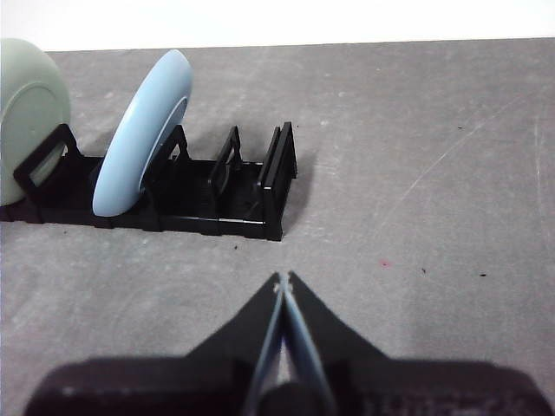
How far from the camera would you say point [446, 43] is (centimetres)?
70.8 centimeters
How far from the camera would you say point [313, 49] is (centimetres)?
75.4 centimeters
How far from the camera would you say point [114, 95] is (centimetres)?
70.4 centimeters
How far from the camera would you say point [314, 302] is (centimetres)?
10.4 centimeters
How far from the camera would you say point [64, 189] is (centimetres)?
51.1 centimeters
